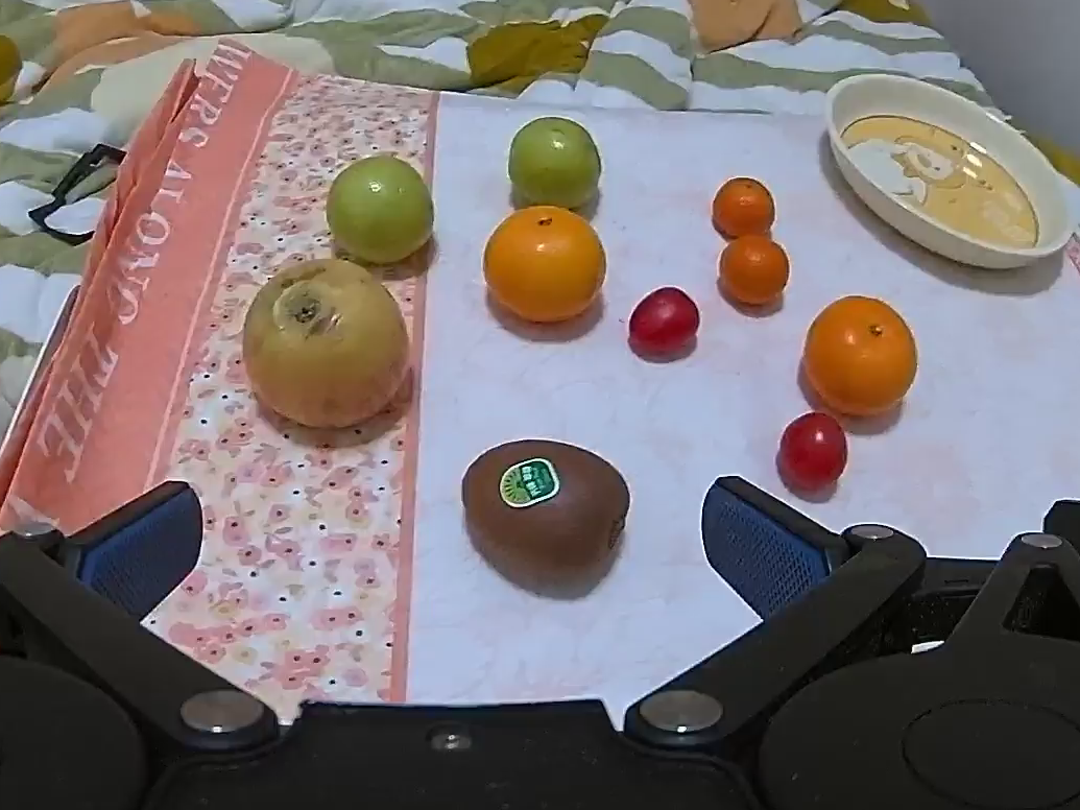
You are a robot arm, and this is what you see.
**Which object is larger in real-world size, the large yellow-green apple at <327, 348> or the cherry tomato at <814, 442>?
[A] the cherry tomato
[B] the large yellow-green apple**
B

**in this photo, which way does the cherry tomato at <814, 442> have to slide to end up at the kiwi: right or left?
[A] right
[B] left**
B

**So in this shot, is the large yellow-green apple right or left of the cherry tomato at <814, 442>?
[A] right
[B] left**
B

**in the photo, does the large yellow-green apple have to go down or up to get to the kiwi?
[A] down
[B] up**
A

